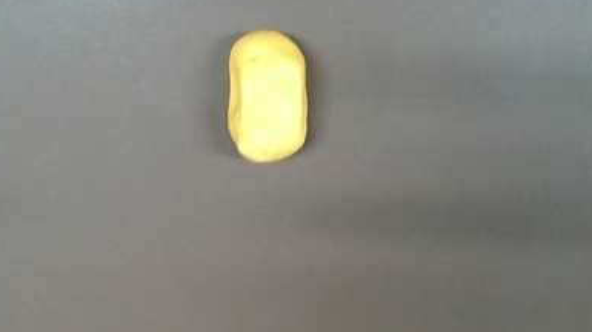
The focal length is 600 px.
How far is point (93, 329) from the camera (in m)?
0.538
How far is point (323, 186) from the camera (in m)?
0.477
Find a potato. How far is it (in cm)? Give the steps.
Position in the image: (271, 96)
Opposite edges: (268, 29), (268, 162)
Size in pixels = 162 - 29 = 133 px
Real size ≈ 9.1 cm
Depth = focal length * real size / size in pixels = 600 * 9.1 / 133 = 41.1 cm
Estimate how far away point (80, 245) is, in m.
0.511
